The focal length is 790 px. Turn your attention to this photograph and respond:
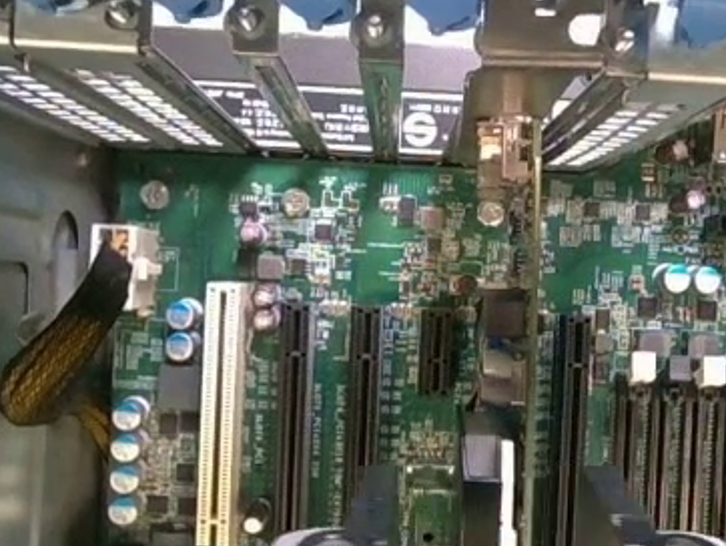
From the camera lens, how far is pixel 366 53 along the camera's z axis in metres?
0.14

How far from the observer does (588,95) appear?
14.7 centimetres

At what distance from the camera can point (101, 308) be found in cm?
18.5

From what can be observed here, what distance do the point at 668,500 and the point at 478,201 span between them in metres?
0.11

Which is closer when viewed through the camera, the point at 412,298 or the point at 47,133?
the point at 47,133

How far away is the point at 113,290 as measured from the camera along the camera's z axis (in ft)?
0.63

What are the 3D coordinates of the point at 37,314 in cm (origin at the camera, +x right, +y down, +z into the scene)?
(-8.6, 1.1, 21.6)

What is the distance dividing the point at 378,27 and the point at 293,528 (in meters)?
0.16

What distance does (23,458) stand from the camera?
0.21 meters

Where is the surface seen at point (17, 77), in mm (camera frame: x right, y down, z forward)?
(-65, -37, 155)

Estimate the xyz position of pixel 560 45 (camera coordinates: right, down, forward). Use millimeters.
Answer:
(33, -38, 131)

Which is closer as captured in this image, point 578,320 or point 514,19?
point 514,19

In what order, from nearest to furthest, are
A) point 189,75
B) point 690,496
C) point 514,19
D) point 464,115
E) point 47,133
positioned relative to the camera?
point 514,19
point 189,75
point 464,115
point 47,133
point 690,496

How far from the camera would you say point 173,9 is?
0.13 meters

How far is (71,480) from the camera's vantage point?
0.785 feet

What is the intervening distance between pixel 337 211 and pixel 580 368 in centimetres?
8.9

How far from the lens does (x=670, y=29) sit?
0.420ft

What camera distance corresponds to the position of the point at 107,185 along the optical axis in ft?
0.84

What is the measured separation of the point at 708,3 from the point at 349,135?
0.11m

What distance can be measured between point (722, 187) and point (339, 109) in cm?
13.2

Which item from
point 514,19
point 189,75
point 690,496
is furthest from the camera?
point 690,496

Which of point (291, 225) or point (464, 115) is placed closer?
point (464, 115)

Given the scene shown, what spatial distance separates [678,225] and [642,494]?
8.6 cm
